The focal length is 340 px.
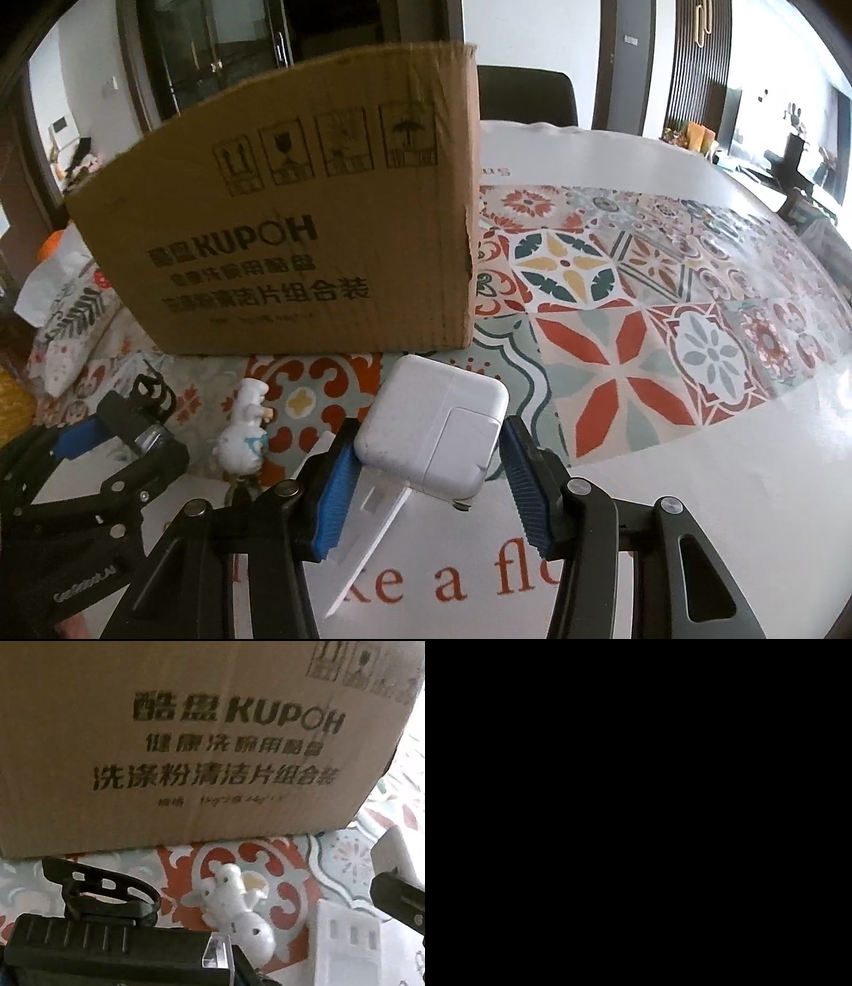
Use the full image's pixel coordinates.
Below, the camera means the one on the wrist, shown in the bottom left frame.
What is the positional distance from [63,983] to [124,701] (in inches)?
3.87

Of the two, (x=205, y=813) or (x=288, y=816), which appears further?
(x=288, y=816)

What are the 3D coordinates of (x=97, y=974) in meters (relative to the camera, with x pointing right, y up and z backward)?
(-0.029, -0.043, -0.079)

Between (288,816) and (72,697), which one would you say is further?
(288,816)

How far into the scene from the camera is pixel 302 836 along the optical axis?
9.03 inches

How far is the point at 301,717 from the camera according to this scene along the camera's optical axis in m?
0.150

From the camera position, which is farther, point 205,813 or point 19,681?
point 205,813

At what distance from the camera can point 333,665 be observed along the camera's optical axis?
0.133 metres

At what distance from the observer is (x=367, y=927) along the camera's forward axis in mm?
169

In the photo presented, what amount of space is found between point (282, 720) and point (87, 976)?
12.7 cm

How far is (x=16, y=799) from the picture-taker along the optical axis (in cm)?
12.8

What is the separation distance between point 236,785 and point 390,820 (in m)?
0.189

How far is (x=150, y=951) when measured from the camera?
0.087m

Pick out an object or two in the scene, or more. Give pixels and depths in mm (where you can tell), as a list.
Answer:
- big brown cardboard box (176, 708): 126 mm
- black bike light (121, 970): 81 mm
- black strap mount (102, 890)

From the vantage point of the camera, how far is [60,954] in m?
0.078

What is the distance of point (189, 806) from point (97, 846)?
0.169 ft

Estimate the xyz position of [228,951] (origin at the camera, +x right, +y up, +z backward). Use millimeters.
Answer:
(6, -40, -94)

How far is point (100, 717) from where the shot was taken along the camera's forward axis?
0.393 ft
